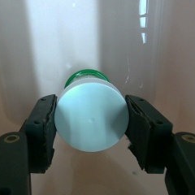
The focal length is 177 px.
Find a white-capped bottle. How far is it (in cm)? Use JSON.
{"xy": [90, 116], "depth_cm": 8.6}
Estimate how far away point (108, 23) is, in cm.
14.5
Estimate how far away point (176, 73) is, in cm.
16.3
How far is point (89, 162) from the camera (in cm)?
19.1
